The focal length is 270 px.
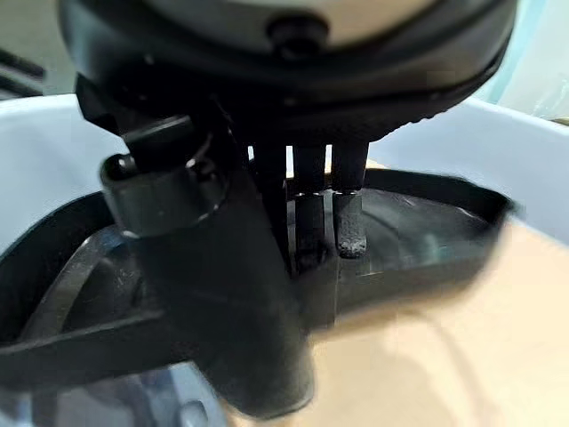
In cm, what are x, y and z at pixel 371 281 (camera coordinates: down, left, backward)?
(2.2, -3.2, -9.6)

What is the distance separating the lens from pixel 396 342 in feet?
0.39

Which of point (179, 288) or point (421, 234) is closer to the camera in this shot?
point (179, 288)

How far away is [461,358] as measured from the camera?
0.383 feet

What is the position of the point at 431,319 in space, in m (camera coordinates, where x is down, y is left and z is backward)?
(0.048, -0.072, -0.129)

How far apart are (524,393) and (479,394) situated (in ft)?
0.07

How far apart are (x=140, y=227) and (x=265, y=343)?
0.04m

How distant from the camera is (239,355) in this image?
7.0 centimetres

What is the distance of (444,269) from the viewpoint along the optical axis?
10.9 cm

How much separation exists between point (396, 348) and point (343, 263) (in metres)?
0.06

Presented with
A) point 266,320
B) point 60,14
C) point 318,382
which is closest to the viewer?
point 60,14

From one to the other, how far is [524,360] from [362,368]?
0.08 metres

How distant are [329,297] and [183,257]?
4.7 cm

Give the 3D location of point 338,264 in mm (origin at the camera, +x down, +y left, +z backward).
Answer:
(14, -18, -85)

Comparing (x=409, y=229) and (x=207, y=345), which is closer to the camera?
(x=207, y=345)

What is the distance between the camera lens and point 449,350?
0.390 ft

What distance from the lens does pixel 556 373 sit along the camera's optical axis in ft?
0.38

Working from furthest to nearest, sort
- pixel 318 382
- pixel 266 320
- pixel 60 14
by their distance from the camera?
pixel 318 382, pixel 266 320, pixel 60 14

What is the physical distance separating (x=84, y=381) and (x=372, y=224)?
4.96 inches

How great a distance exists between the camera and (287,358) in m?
0.07

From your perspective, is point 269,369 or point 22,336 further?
point 22,336

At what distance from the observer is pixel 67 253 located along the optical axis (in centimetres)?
15.7

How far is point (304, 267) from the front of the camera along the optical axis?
77 millimetres
